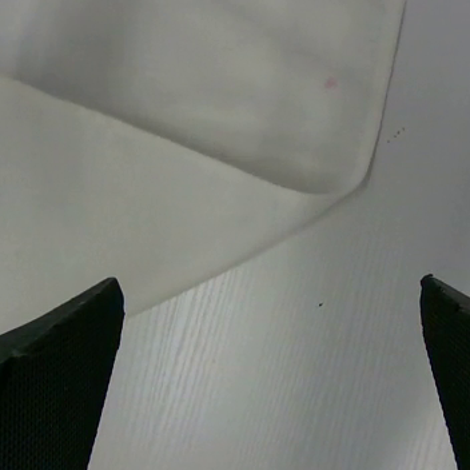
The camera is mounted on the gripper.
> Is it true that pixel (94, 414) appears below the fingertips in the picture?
yes
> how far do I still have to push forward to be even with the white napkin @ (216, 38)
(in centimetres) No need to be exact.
25
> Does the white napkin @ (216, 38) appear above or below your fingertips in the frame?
above
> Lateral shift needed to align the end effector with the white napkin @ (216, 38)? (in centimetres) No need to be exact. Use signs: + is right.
-4
